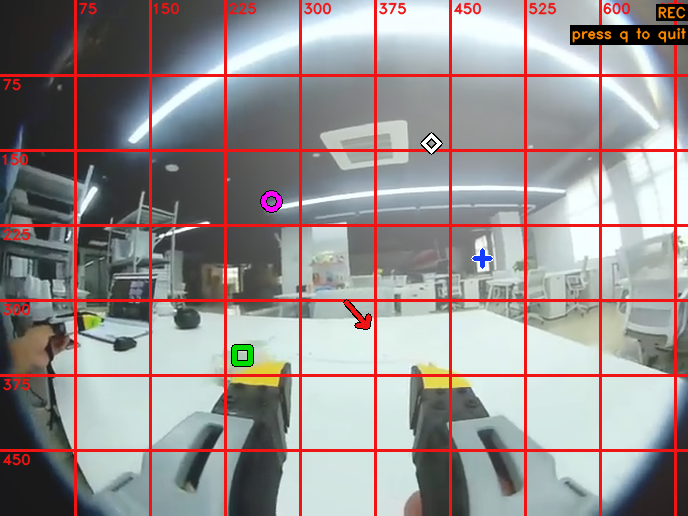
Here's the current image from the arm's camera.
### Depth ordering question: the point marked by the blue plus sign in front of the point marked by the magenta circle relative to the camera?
No.

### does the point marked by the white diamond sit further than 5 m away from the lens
No.

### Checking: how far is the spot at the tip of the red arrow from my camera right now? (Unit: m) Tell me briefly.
Close to 0.92 m.

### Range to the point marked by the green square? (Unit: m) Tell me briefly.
Roughly 0.36 m from the viewpoint.

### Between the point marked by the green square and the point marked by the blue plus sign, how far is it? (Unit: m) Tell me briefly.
~5.96 m

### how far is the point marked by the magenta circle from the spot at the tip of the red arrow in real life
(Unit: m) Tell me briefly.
Just about 3.89 m.

